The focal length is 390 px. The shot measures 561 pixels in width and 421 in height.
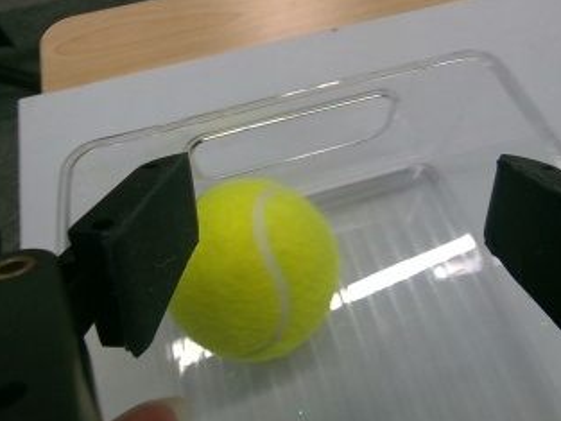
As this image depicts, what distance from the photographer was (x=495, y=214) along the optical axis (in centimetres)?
9.6

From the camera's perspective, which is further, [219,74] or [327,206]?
[219,74]

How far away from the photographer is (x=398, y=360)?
0.549ft

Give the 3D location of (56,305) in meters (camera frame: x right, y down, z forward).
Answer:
(-0.035, 0.015, 0.064)

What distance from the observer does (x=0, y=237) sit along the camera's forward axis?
1.005 metres

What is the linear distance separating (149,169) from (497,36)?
255 millimetres

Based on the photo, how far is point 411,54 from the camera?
0.245 meters

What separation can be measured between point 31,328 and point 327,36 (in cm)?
24.8

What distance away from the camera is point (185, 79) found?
253 millimetres

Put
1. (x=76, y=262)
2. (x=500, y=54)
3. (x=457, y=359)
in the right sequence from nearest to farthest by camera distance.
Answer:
(x=76, y=262) < (x=457, y=359) < (x=500, y=54)

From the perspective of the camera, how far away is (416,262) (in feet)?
0.607

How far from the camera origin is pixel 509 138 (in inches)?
8.23

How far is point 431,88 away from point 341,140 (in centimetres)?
6.5

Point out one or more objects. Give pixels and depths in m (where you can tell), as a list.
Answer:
- yellow tennis ball (257,271): 0.134 m
- clear plastic tray (438,292)

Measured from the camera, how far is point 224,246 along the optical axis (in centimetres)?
13.5

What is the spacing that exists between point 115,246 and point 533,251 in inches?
3.44

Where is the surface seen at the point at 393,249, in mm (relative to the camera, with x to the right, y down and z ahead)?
(56, 20, 189)

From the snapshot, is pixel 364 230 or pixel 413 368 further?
pixel 364 230
